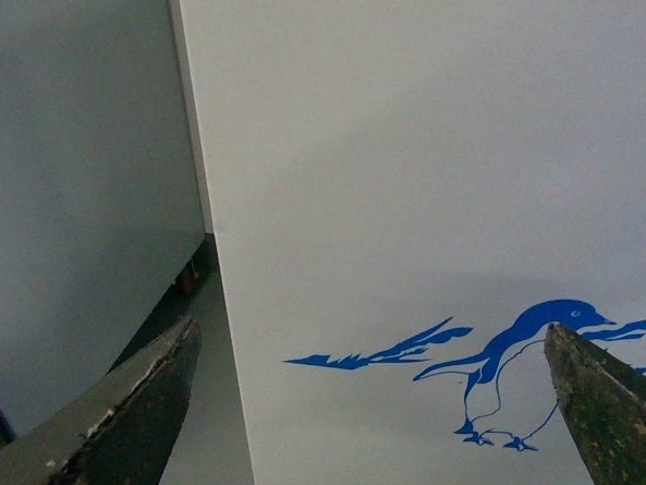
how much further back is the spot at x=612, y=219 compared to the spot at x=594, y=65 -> 1.2 inches
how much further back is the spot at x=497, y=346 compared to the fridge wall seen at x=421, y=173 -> 1.9 inches
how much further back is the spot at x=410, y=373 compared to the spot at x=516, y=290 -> 1.8 inches
